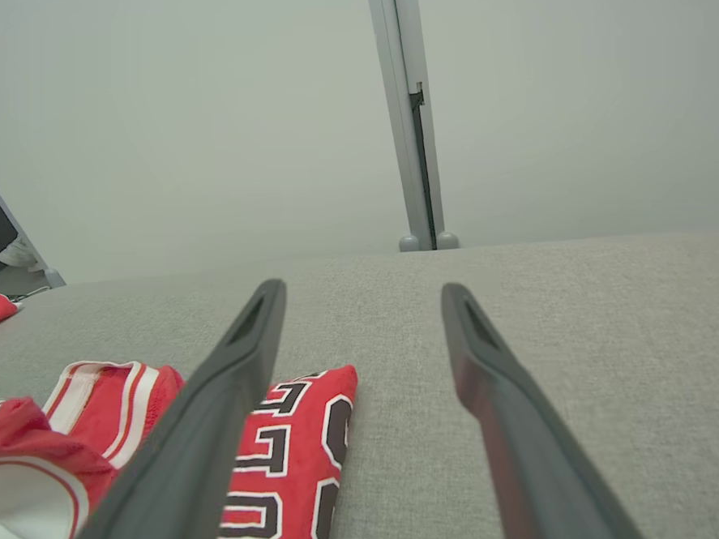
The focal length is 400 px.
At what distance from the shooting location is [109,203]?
2.868ft

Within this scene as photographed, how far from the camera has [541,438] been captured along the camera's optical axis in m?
0.066

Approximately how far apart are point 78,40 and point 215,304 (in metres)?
0.614

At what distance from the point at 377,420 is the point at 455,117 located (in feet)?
1.651

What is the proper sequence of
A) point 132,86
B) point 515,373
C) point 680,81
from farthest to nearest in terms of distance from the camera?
point 132,86 → point 680,81 → point 515,373

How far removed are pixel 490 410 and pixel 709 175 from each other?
69.8cm

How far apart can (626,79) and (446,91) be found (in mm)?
243

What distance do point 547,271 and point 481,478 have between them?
0.693 ft

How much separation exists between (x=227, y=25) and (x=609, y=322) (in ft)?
2.161

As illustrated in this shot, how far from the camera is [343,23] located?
0.571 meters

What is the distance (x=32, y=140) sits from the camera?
2.724 ft

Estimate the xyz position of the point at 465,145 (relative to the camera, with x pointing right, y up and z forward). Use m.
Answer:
(0.167, 0.196, 0.621)

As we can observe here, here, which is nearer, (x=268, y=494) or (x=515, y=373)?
(x=515, y=373)

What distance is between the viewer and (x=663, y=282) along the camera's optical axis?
0.991 feet

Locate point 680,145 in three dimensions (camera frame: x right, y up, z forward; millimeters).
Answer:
(457, 177, 541)

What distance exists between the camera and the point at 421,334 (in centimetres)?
30.3

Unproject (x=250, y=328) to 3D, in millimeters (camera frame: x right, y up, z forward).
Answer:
(-24, -13, 89)

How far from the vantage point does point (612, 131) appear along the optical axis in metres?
0.556

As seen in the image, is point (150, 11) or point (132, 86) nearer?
point (150, 11)

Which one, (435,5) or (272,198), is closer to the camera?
(435,5)

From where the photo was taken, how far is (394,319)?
327 mm

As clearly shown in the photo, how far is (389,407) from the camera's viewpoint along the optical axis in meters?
0.252

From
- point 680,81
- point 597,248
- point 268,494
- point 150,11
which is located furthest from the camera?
point 150,11
